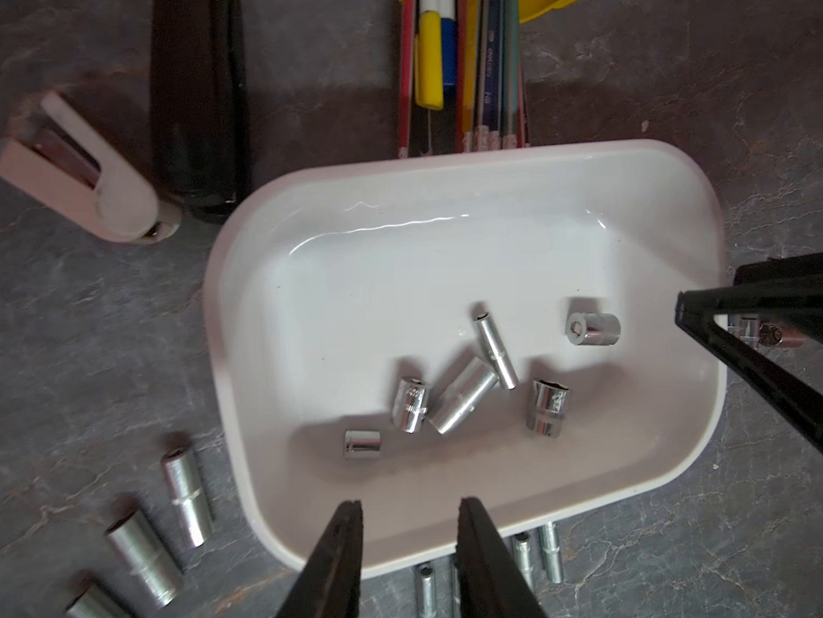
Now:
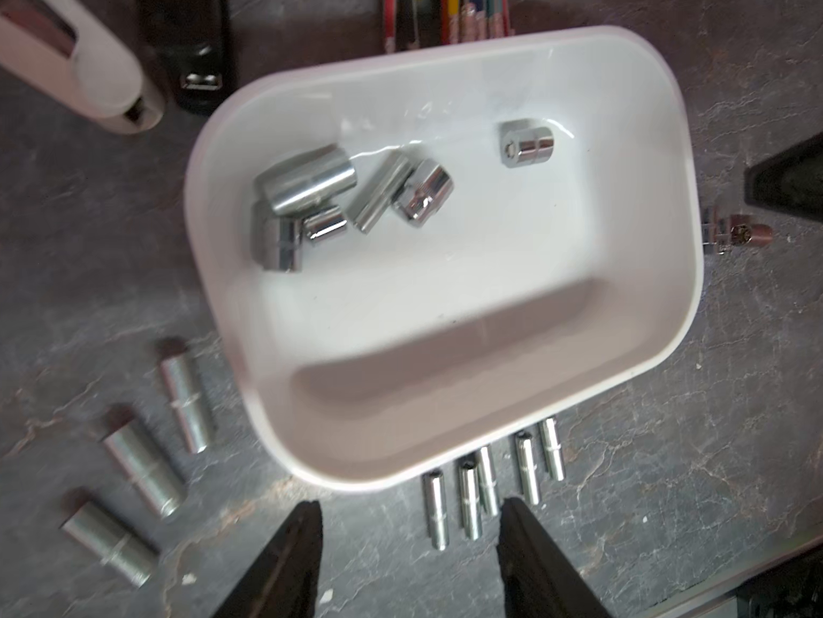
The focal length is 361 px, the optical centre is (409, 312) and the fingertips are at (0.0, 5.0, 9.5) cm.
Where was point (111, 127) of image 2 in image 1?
[130, 241]
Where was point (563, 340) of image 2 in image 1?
[571, 431]
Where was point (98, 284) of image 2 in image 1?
[112, 382]
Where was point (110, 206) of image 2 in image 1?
[127, 310]
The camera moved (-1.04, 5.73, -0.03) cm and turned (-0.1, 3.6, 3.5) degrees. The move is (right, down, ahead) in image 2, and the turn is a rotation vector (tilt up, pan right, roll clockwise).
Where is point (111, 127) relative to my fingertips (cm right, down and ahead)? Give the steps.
Match in image 1: (130, 241)
Lens distortion: small
Without the rotation = (130, 241) rotated by (0.1, -3.6, -3.5) degrees = (88, 255)
Shift in y = 255 - 127 = 128 px
Pixels from centre = 255 - 312 = -57 px
Depth = (focal length × move down - pixels from centre × move ahead) / shift = (361 × 5.73 - (-57) × (-0.03)) / 128 = (2068.53 - 1.71) / 128 = 2066.82 / 128 = 16.1 cm
Right of the camera ≈ -13.4 cm
Down from the camera ≈ -7.8 cm
From the fingertips = (right, down, depth) - fingertips = (-13.4, -7.8, 16.1) - (0.0, 5.0, 9.5) = (-13.4, -12.8, 6.6) cm
Between the fingers? no
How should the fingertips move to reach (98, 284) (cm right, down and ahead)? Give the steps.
Match in image 1: (112, 382)
Lens distortion: small
Without the rotation = (112, 382) rotated by (0.1, -3.6, -3.5) degrees = (77, 405)
Shift in y = 405 - 284 = 121 px
Pixels from centre = 405 - 312 = 93 px
Depth = (focal length × move down - pixels from centre × move ahead) / shift = (361 × 5.73 - 93 × (-0.03)) / 121 = (2068.53 - (-2.79)) / 121 = 2071.32 / 121 = 17.1 cm
Right of the camera = (x - centre x) × depth / focal length = (98 - 409) × 17.1 / 361 = -14.7 cm
Down from the camera = (y - centre y) × depth / focal length = (284 - 312) × 17.1 / 361 = -1.3 cm
From the fingertips = (right, down, depth) - fingertips = (-14.7, -1.3, 17.1) - (0.0, 5.0, 9.5) = (-14.7, -6.3, 7.6) cm
Between the fingers? no
